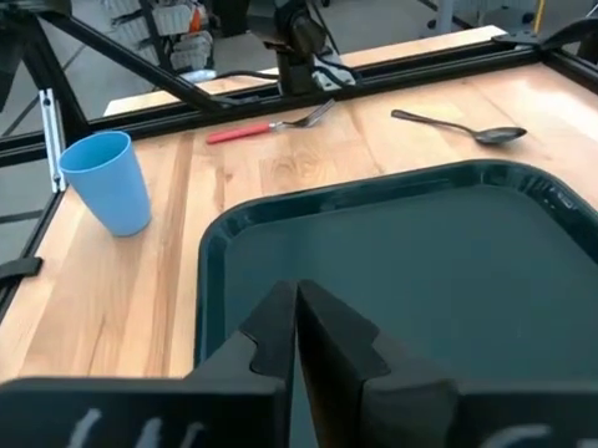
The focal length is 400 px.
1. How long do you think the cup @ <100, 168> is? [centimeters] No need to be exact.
11 centimeters.
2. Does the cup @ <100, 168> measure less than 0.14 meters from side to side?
Yep.
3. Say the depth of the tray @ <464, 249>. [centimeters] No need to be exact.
35 centimeters.
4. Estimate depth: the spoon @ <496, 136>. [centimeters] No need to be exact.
46 centimeters.
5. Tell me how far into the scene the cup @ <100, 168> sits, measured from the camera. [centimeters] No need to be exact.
39 centimeters.
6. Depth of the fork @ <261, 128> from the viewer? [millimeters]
582 millimeters.
